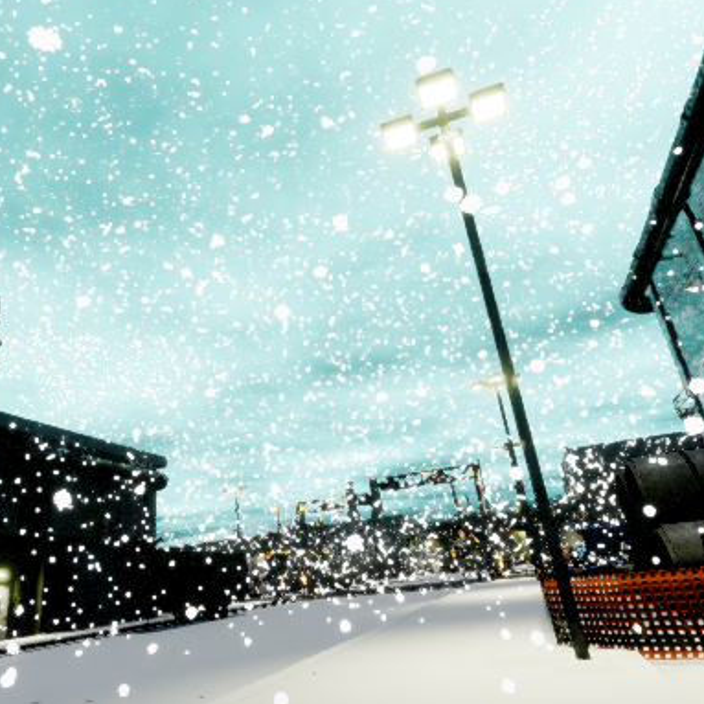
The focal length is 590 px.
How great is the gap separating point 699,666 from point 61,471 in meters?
32.8

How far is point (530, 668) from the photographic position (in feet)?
28.0

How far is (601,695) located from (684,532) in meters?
9.86

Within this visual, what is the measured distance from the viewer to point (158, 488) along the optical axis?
40.9 meters

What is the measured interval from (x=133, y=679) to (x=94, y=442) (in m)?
25.0

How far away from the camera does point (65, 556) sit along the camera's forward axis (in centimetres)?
3197

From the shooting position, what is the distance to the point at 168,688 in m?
10.9

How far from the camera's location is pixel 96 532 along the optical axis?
3511 cm

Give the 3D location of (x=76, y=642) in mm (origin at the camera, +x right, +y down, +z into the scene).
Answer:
(-12249, 12690, 24778)

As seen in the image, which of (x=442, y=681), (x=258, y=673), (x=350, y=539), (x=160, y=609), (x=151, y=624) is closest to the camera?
(x=350, y=539)

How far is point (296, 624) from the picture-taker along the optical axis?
2459cm

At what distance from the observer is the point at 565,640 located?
34.0 feet

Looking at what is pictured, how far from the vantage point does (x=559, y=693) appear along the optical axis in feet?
22.3

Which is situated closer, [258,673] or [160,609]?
[258,673]

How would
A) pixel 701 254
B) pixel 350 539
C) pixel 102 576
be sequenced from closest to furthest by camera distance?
pixel 350 539 < pixel 701 254 < pixel 102 576

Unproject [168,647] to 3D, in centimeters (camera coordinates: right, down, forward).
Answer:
(-619, 968, 1899)

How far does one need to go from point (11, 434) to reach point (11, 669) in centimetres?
2967

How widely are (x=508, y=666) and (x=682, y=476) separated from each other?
9435 mm

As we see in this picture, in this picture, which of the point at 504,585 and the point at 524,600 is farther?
the point at 504,585

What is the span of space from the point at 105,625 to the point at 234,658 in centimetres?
2247

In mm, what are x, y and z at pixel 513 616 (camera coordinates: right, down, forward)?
(4009, 6863, 16361)

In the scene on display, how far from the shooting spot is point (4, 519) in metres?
28.2

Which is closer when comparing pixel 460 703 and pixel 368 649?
pixel 460 703
